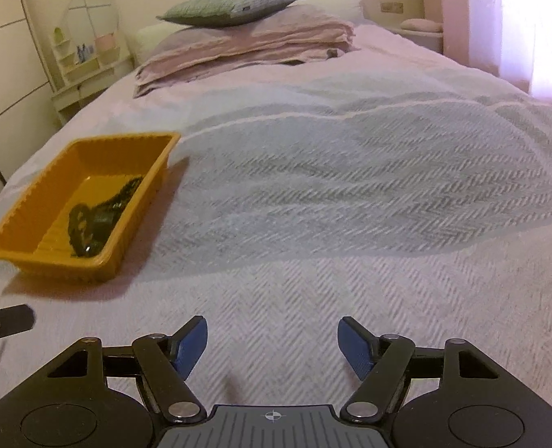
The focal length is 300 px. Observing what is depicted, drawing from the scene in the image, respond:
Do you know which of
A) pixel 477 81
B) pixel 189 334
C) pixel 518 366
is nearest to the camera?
pixel 189 334

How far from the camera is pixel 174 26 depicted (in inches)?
62.12

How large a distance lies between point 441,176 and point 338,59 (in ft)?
2.174

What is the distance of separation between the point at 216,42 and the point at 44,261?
34.71 inches

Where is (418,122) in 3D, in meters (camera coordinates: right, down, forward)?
(0.212, -0.155, 0.399)

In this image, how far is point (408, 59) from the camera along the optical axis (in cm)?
77.3

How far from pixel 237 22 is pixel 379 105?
64.0 centimetres

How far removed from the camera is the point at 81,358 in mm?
69

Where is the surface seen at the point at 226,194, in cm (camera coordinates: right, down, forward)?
(-5.9, -3.6, 36.0)

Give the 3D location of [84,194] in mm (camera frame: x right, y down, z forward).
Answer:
(-308, -53, 418)

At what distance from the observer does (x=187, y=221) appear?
33.6 cm

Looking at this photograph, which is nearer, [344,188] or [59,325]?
[59,325]

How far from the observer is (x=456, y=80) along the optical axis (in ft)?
1.914

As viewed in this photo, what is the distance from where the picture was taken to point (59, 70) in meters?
1.642

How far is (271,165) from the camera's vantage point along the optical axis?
0.389 m

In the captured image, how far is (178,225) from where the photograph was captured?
334mm

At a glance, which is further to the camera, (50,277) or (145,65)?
(145,65)

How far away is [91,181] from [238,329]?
0.404 m

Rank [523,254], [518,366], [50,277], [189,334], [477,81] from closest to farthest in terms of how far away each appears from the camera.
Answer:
[189,334] < [518,366] < [523,254] < [50,277] < [477,81]

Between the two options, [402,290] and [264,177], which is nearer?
[402,290]

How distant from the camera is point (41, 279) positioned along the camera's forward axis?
276 millimetres

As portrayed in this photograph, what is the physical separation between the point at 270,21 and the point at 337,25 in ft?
0.720

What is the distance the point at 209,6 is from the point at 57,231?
2.921ft
